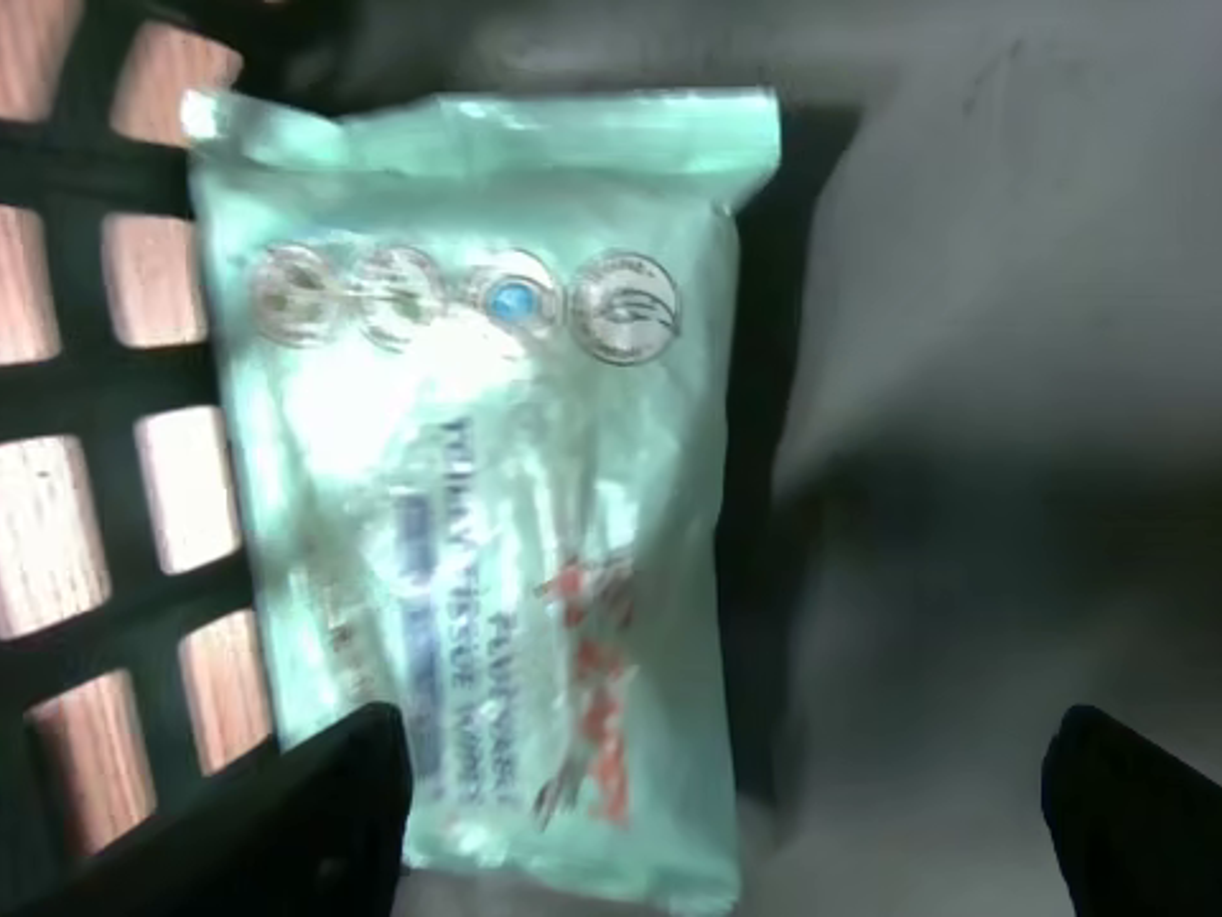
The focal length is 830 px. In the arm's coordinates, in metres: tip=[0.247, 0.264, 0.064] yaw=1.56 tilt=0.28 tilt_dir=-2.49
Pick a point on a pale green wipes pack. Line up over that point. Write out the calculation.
Pale green wipes pack: pixel (500, 459)
Going straight down, the gripper lands at: (763, 601)
Gap right in the image ≈ -0.030 m
Gap up in the image ≈ 0.030 m
Image right, in the arm's axes = (cos(yaw), sin(yaw)) = (cos(1.56), sin(1.56)) = (0.011, 1.000)
Image up, in the arm's axes = (-sin(yaw), cos(yaw)) = (-1.000, 0.011)
Move = gap right × image right + gap up × image up = -0.030 × (0.011, 1.000) + 0.030 × (-1.000, 0.011) = (-0.030, -0.030) m
Target = tip + move = (0.247, 0.264) + (-0.030, -0.030) = (0.217, 0.234) m
Distance to move = √((-0.030)² + (-0.030)²) = 0.042 m
Lined up to begin with (within 0.02 m)? 0.042 ≥ 0.02, so no
